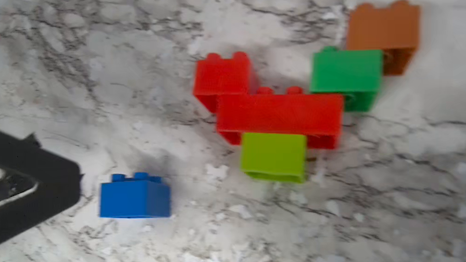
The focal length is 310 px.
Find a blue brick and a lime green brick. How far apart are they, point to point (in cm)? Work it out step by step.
Blue brick: at (149, 195), depth ≈ 17.9 cm
Lime green brick: at (273, 154), depth ≈ 15.6 cm
Offset across the image ≈ 7.0 cm
Depth offset = 17.9 - 15.6 = 2.3 cm
Total distance = √(offset across the image² + depth offset²) = √(7.0² + 2.3²) = 7.4 cm
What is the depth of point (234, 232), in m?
0.189
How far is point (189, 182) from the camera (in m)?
0.202
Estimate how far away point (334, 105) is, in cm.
15.0
